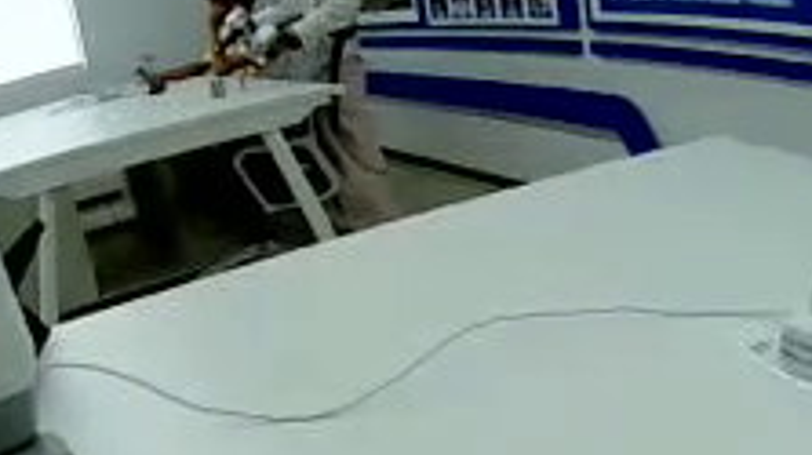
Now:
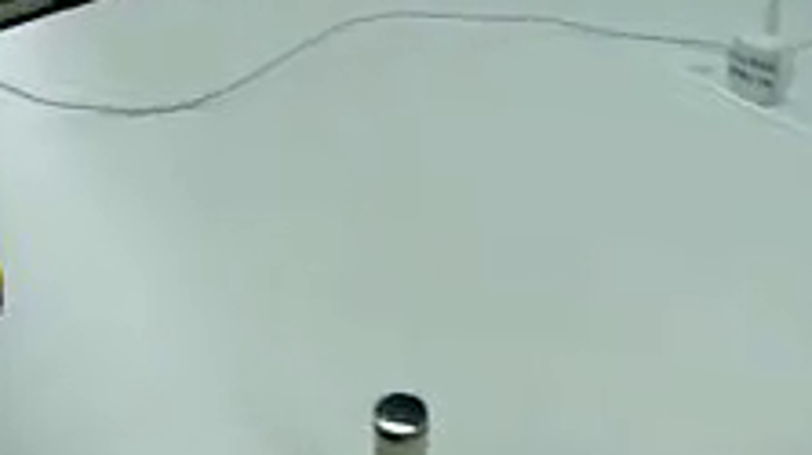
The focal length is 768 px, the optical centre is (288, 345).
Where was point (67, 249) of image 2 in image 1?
out of view
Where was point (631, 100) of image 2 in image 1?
[701, 395]
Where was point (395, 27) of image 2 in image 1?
[495, 323]
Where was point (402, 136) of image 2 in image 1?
[513, 454]
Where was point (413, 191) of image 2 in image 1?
out of view
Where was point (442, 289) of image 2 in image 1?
out of view
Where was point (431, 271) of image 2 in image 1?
out of view
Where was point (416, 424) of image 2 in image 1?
out of view
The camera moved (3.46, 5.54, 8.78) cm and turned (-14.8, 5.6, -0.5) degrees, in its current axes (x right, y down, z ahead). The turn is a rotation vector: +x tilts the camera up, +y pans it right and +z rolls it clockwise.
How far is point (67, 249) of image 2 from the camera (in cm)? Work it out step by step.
Match in image 1: out of view, so can't triangulate
Depth ≈ 33.0 cm
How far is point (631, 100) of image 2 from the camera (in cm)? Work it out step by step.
Match in image 1: (701, 395)
Lens distortion: too large to triangulate
Depth ≈ 40.0 cm
